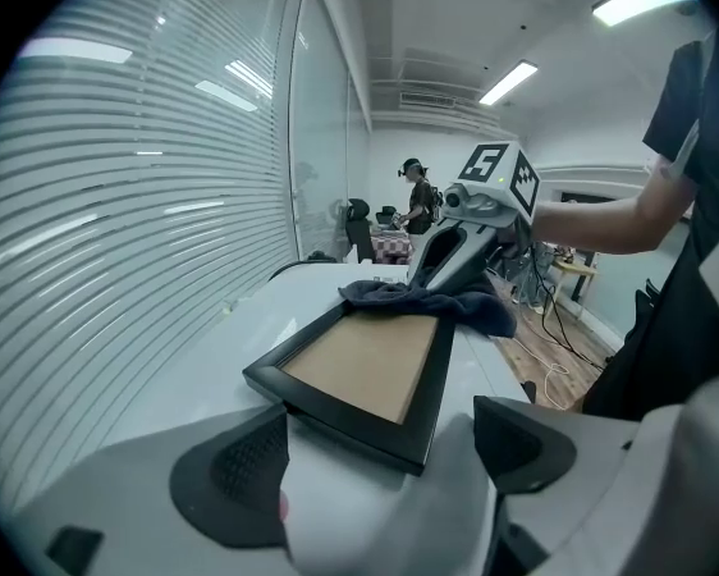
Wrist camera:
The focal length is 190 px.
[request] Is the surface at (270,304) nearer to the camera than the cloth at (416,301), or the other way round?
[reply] the cloth at (416,301)
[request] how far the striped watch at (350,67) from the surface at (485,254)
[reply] can't see any striped watch
